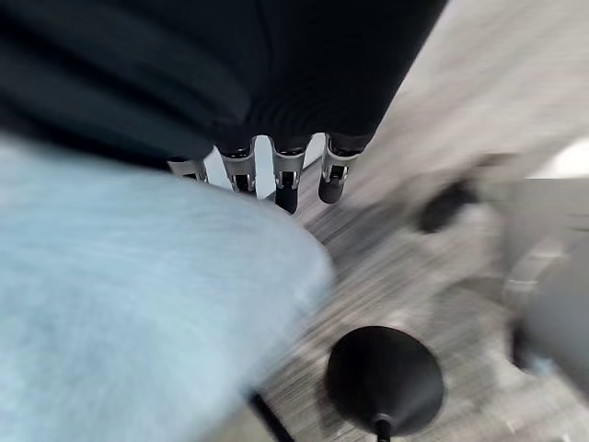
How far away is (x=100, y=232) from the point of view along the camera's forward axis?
0.067m

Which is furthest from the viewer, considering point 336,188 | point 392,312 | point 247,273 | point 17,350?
point 392,312

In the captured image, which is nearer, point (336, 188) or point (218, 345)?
point (218, 345)

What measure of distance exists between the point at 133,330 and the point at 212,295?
1.9cm

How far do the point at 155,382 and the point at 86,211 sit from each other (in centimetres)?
4.2

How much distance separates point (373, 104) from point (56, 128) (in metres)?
0.073

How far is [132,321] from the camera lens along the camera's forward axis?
0.218ft

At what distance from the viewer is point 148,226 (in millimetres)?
76

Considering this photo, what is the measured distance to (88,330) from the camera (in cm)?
6.2

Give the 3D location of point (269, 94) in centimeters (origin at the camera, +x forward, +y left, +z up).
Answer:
(6.7, 0.3, 3.2)

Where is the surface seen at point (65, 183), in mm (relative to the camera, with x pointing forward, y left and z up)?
(67, 49, 12)

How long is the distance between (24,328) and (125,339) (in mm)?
18

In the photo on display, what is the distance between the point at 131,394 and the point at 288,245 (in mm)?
55

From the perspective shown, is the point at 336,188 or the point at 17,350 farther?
the point at 336,188

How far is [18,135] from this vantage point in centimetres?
6.6

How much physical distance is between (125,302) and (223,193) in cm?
3.8

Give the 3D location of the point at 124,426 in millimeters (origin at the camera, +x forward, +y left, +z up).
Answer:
(60, 32, -39)

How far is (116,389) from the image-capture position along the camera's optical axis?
0.062 meters

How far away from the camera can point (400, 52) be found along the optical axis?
6.1cm

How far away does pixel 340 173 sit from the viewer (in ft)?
0.451

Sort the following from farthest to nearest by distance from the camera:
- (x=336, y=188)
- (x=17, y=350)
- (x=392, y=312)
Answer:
(x=392, y=312)
(x=336, y=188)
(x=17, y=350)

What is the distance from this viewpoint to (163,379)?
2.61 inches
